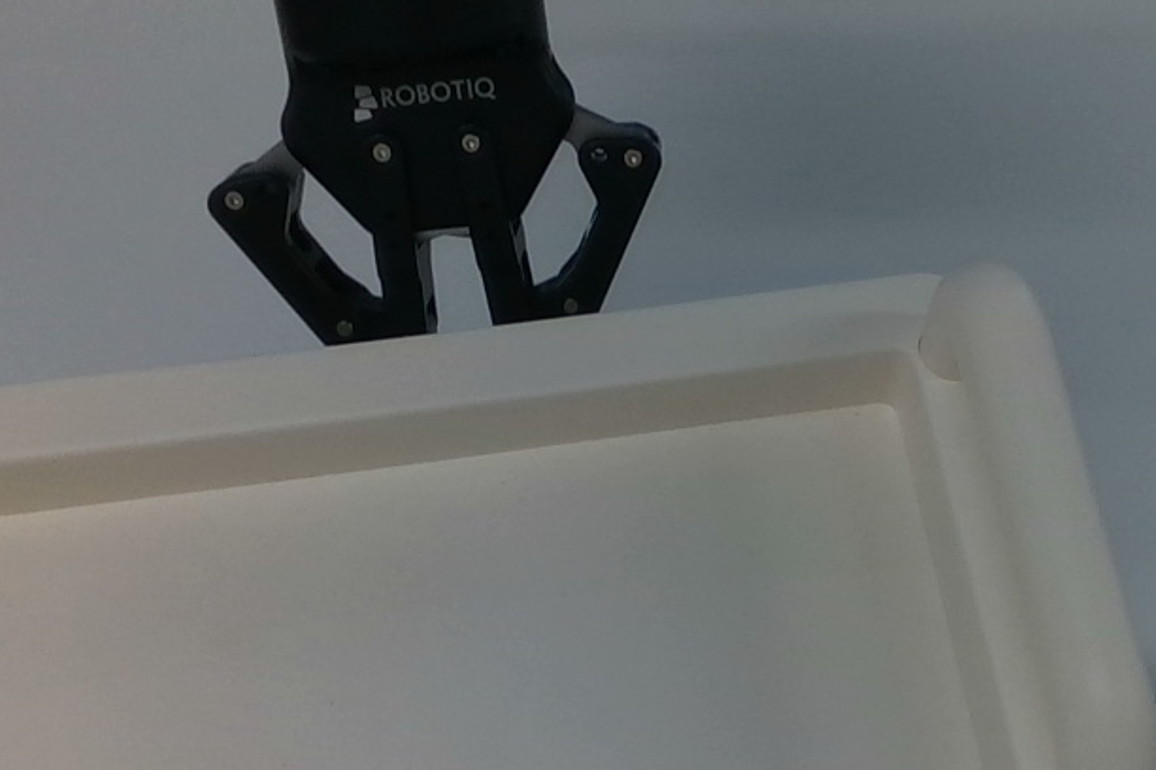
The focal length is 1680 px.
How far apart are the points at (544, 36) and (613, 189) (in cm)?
4.7
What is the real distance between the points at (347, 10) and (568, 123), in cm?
7.2
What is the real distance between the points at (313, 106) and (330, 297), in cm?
5.5
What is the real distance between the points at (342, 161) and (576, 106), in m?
0.069
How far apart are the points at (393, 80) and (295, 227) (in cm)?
5.4
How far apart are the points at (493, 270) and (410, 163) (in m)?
0.038
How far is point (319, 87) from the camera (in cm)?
47.4
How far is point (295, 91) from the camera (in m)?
0.476
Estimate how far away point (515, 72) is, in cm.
47.4
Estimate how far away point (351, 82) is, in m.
0.473
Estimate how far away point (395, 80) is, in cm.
47.4
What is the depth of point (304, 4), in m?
0.450
